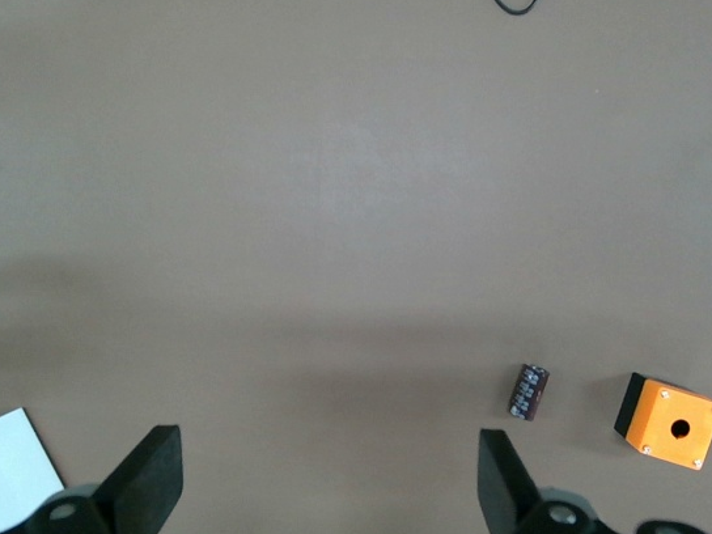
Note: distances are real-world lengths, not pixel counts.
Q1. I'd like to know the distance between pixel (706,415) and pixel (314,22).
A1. ~25.0 in

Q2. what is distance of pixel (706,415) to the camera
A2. Pixel (706,415) sits about 21.7 in away.

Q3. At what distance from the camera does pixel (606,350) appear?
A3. Approximately 24.0 in.

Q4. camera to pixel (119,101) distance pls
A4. Estimated at 24.4 in.

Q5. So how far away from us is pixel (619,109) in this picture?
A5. I'd say 23.1 in.

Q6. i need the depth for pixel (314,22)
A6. Maybe 23.6 in.

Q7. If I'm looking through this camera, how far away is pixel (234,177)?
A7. 24.4 in from the camera.

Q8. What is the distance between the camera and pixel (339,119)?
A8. Roughly 23.9 in from the viewpoint.

